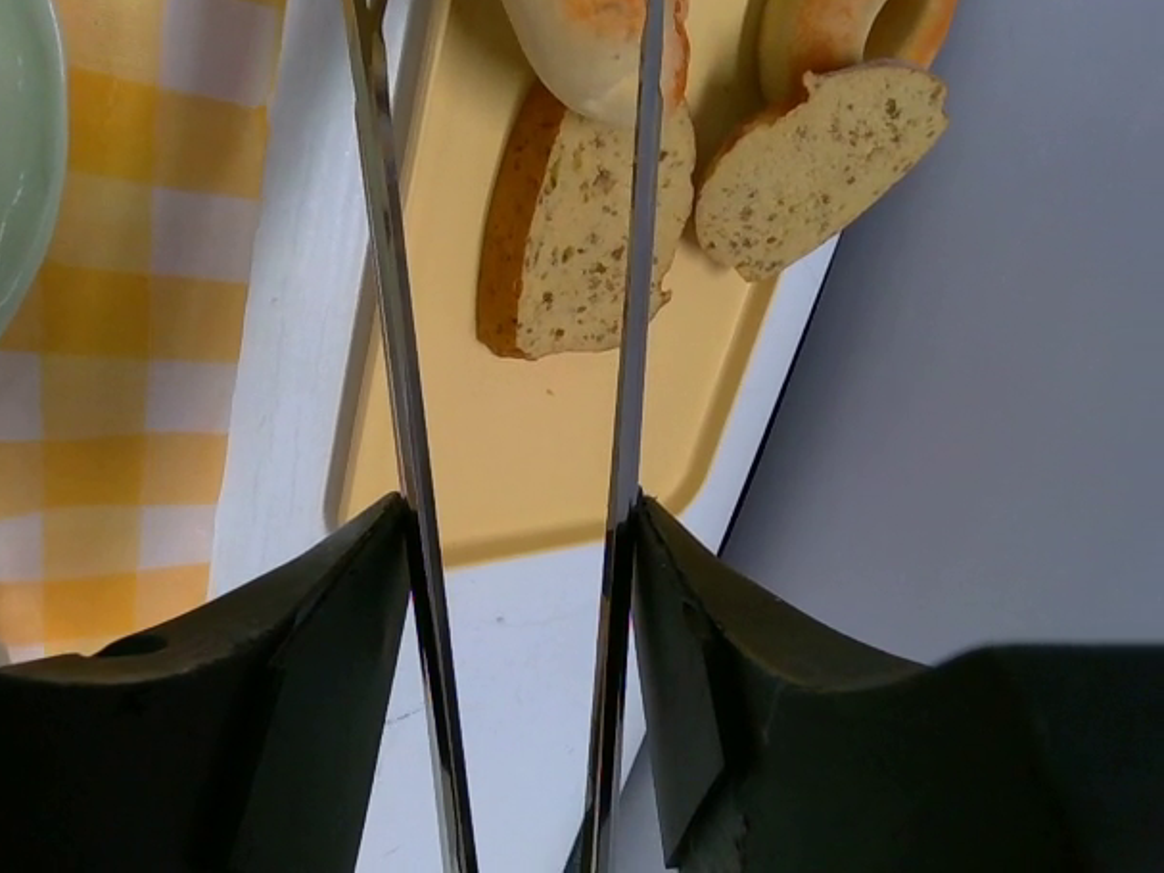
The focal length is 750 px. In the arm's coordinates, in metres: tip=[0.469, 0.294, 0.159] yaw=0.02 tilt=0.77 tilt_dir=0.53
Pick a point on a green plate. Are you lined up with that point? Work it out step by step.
Green plate: at (2, 106)
Where the gripper would land, going straight down: (257, 306)
Error right in the image ~ -0.051 m
Error up in the image ~ 0.066 m
Image right, in the arm's axes = (cos(yaw), sin(yaw)) = (cos(0.02), sin(0.02)) = (1.000, 0.020)
Image up, in the arm's axes = (-sin(yaw), cos(yaw)) = (-0.020, 1.000)
Move = error right * image right + error up * image up = -0.051 * (1.000, 0.020) + 0.066 * (-0.020, 1.000) = (-0.052, 0.065) m
Goal = tip + move = (0.469, 0.294) + (-0.052, 0.065) = (0.417, 0.359) m
Distance to move = sqrt((-0.052)**2 + 0.065**2) = 0.083 m
Lined up (within 0.02 m)? 0.083 >= 0.02, so no
